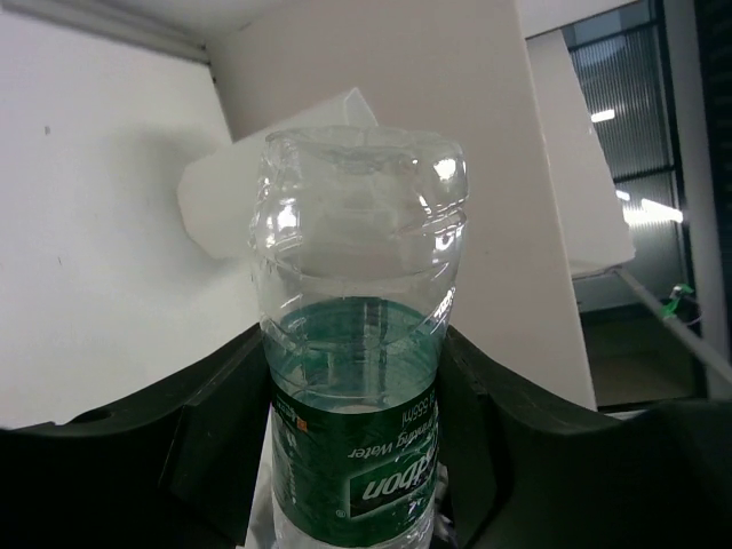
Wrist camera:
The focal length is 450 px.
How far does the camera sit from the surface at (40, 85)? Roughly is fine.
approximately 0.49 m
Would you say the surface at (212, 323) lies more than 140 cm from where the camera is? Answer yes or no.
no
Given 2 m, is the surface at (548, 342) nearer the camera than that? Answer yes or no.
yes
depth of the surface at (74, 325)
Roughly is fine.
approximately 0.47 m
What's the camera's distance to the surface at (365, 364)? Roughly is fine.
approximately 0.11 m
